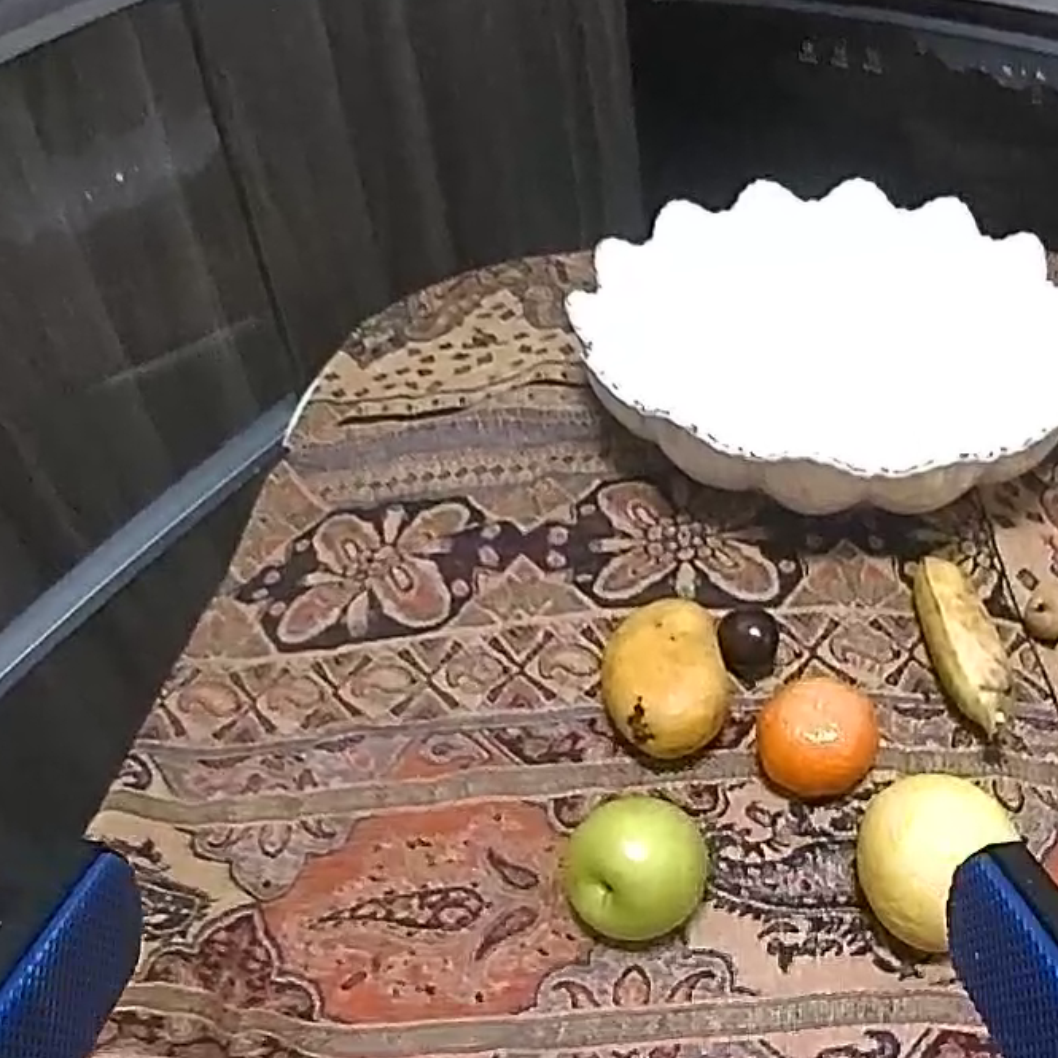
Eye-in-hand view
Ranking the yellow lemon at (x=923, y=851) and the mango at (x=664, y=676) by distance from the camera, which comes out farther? the mango
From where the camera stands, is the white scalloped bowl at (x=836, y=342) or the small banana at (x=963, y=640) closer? Should be the small banana.
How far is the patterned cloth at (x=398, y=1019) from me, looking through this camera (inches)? 12.3 inches, roughly.
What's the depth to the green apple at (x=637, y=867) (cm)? 30.1 centimetres, roughly.
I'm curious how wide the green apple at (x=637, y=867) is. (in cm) Maybe 4.8 centimetres.
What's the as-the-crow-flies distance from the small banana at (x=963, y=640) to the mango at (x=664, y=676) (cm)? 12.4 centimetres
